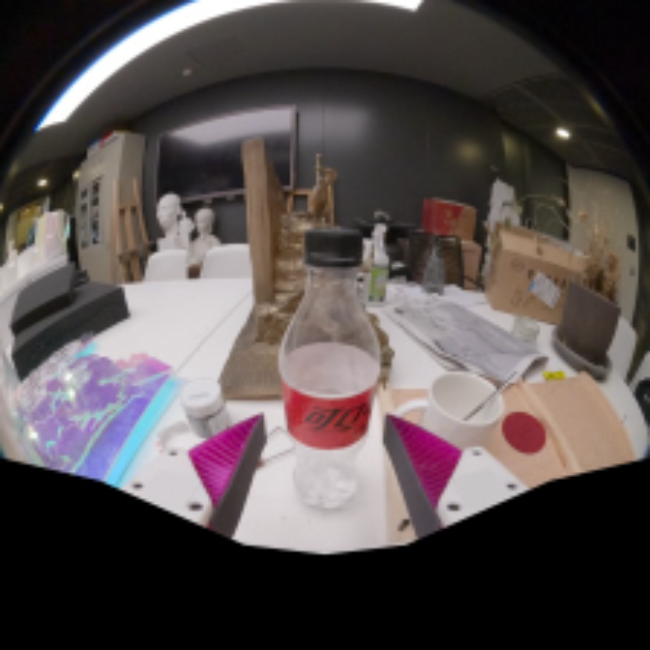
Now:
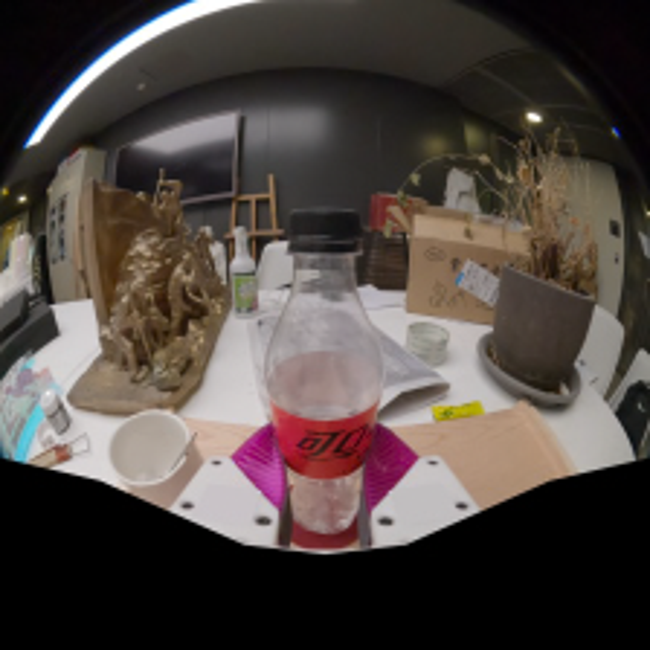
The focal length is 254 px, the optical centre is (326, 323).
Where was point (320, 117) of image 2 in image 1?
[373, 119]
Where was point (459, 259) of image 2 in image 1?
[533, 271]
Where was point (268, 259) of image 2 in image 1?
hidden
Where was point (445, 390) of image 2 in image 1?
[545, 362]
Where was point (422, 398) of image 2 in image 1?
[535, 367]
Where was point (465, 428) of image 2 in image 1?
[561, 384]
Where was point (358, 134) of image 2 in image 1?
[409, 139]
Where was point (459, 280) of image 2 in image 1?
[532, 286]
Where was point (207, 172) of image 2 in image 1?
hidden
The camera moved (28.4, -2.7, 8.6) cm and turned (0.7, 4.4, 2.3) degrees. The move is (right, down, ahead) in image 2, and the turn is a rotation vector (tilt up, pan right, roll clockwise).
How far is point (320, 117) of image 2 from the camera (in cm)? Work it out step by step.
Match in image 1: (373, 119)
Lens distortion: too large to triangulate
Estimated depth ≈ 172.0 cm
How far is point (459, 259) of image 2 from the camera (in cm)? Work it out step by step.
Match in image 1: (533, 271)
Lens distortion: too large to triangulate
Estimated depth ≈ 57.2 cm
